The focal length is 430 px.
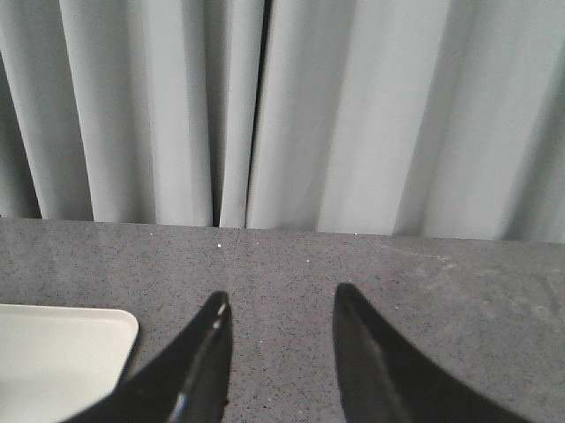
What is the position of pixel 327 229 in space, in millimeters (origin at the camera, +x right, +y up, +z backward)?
(80, -48, -735)

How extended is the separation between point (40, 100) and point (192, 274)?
0.327 meters

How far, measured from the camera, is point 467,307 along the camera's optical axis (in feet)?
1.803

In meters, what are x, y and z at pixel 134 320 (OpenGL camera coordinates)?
(-0.162, -0.133, -0.487)

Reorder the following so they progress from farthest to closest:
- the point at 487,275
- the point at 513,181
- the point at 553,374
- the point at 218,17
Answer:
the point at 513,181
the point at 487,275
the point at 218,17
the point at 553,374

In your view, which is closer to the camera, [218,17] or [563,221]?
[218,17]

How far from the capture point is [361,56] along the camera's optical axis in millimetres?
591

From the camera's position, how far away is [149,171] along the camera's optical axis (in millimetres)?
671

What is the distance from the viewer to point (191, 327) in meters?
0.091

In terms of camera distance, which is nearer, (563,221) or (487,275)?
(487,275)

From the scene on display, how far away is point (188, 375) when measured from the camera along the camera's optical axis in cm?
7.3

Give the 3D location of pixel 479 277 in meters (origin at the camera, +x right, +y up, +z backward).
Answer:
(0.276, -0.105, -0.604)

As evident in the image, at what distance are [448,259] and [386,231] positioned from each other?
0.103 m

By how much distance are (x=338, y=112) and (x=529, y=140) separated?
0.888ft

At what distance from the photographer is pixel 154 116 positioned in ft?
2.001

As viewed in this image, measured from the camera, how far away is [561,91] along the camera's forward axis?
1.958 ft

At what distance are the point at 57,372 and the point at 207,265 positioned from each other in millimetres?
220

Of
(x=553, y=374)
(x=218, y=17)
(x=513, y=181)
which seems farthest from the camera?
(x=513, y=181)

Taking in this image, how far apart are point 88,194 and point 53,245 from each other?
0.118 m

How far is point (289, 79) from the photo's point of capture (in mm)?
575

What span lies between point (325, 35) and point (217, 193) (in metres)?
0.278

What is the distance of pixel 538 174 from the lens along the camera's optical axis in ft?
2.207

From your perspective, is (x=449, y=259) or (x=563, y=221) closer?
(x=449, y=259)
